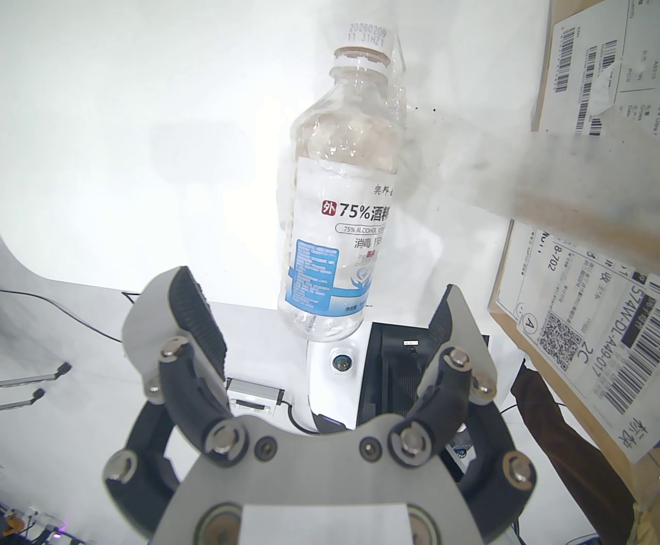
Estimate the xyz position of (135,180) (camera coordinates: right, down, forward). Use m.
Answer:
(-0.148, -0.075, 0.191)

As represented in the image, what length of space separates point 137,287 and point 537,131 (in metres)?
0.358

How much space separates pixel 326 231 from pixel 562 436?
1054 mm

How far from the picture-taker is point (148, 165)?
0.607 feet

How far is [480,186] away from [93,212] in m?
0.320

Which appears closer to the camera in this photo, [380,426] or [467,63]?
[380,426]

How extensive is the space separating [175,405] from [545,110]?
25.4cm

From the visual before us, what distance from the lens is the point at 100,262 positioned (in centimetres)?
22.9

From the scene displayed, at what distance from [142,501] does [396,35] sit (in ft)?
0.783

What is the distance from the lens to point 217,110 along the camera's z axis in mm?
164

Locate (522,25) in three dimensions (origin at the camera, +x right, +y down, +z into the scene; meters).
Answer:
(0.126, -0.156, 0.134)

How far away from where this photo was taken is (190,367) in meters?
0.073

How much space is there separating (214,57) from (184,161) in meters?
0.072

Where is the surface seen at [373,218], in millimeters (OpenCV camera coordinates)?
(29, -31, 136)

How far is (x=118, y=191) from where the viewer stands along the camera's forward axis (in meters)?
0.196

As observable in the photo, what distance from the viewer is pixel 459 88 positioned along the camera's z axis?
153 mm

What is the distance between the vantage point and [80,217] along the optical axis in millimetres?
208

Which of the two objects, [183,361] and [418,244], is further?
[418,244]

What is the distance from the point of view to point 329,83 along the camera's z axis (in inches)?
6.03

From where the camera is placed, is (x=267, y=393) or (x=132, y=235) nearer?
(x=132, y=235)

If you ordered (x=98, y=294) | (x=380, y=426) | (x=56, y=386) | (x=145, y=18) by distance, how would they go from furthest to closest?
(x=56, y=386)
(x=98, y=294)
(x=145, y=18)
(x=380, y=426)

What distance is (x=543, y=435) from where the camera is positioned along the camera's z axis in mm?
729

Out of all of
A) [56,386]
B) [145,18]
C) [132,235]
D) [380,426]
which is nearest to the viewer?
[380,426]
